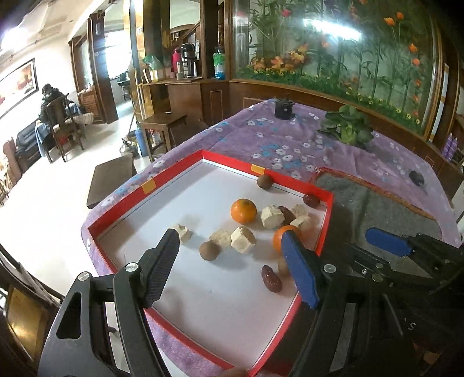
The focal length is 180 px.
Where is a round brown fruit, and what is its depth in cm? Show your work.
Location: (208, 250)
Endpoints: (201, 244), (217, 257)
Size in pixels = √((217 − 201)² + (257 − 244)²) = 21 px
Real size ≈ 2.2 cm
Distance = focal length × real size ÷ size in pixels = 180 × 2.2 ÷ 21 = 18.9 cm
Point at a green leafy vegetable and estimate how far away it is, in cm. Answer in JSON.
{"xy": [346, 127], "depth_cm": 40.7}
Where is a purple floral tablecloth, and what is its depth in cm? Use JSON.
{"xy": [275, 139], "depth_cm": 43.9}
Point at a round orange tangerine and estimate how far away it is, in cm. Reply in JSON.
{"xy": [244, 210], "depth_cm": 21.8}
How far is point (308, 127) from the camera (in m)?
0.51
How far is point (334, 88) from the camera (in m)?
1.03
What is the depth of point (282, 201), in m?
0.27
